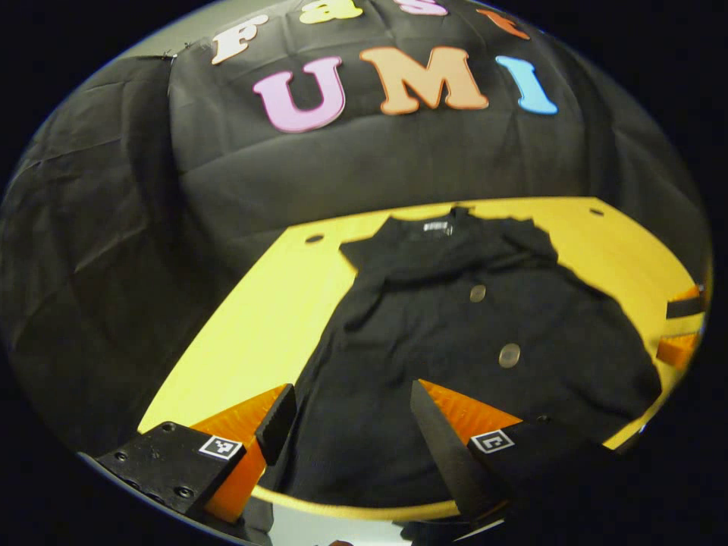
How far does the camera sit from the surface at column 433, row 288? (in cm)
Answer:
32.1 centimeters
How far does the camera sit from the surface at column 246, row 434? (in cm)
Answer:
6.6 centimeters
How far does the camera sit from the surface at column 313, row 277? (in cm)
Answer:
43.1 centimeters
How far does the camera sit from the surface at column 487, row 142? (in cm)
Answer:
55.3 centimeters
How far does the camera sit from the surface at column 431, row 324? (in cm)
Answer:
26.6 centimeters
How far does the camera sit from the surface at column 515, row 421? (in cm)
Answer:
6.8 centimeters
